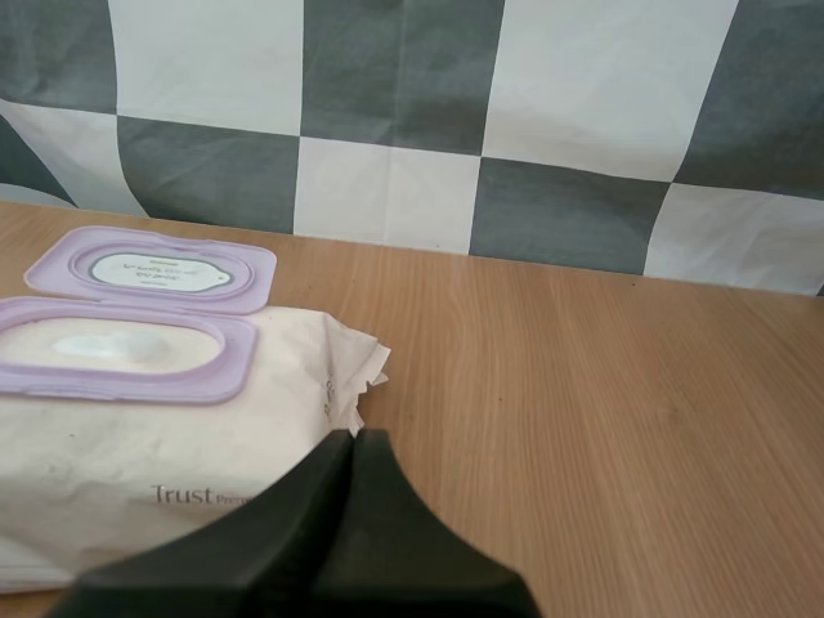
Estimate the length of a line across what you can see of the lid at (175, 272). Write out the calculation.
Real size ≈ 11.0 cm
Opposite edges: (43, 255), (269, 285)
Size in pixels = √((269 − 43)² + (285 − 255)²) = 228 px
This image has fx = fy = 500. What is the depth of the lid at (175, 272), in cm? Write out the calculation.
Depth = focal length × real size / size in pixels = 500 × 11.0 / 228 = 24.1 cm
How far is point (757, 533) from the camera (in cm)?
24.2
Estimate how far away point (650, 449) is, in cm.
28.0
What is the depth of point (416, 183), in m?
0.430
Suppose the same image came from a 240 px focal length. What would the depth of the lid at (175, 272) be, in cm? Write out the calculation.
Depth = focal length × real size / size in pixels = 240 × 11.0 / 228 = 11.6 cm
